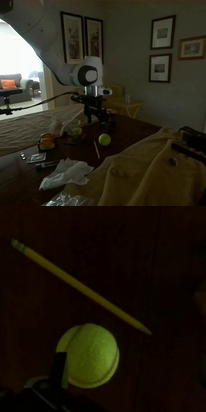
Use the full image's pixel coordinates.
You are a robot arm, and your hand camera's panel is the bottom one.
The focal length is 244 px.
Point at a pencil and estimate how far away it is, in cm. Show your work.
Position in the image: (80, 287)
Opposite edges: (11, 240), (151, 334)
Size in pixels = sqrt((151 - 11)^2 + (334 - 240)^2) = 169 px
True size ≈ 17.9 cm
Depth = focal length * true size / size in pixels = 244 * 17.9 / 169 = 25.8 cm
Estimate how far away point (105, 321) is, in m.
0.275
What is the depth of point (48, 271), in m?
0.255
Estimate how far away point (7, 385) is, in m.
0.305
